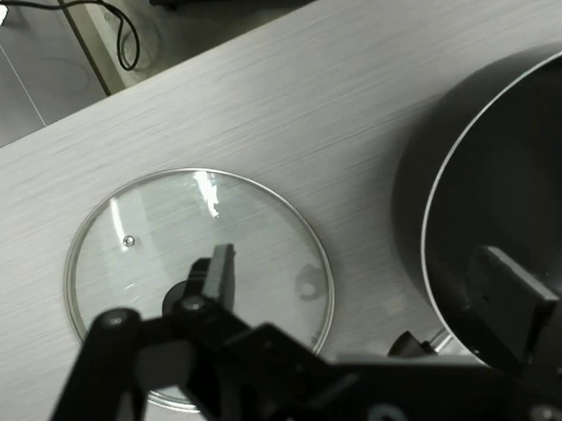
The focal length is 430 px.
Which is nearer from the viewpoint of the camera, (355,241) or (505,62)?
(505,62)

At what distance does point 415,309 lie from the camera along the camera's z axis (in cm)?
41.3

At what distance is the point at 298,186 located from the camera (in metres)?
0.378

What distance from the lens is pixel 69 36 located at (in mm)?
931

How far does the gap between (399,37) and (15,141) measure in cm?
33.4

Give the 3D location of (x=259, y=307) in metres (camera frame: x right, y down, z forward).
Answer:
(-0.021, 0.094, 0.411)

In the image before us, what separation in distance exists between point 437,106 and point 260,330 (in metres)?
0.275

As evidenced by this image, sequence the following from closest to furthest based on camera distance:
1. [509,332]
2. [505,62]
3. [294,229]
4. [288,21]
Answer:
[509,332] < [505,62] < [288,21] < [294,229]

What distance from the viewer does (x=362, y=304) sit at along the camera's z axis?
1.348 ft

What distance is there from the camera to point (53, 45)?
32.99 inches

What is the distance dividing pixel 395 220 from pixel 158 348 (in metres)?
0.257

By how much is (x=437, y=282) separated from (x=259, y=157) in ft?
0.616

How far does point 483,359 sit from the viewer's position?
304 mm

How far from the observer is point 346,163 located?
372mm

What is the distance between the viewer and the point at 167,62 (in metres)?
1.128

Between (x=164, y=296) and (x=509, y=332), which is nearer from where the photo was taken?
(x=509, y=332)

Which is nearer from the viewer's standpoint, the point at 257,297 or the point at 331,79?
the point at 331,79

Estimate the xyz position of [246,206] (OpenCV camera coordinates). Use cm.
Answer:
(-3.1, -0.4, 38.2)

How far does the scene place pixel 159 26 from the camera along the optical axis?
3.631ft

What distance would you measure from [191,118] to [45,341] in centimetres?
26.7

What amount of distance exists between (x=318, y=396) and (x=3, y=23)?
33.53 inches

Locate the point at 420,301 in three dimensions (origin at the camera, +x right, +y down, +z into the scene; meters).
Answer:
(0.132, 0.086, 0.411)

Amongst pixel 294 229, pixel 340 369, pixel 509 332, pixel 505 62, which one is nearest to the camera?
pixel 340 369
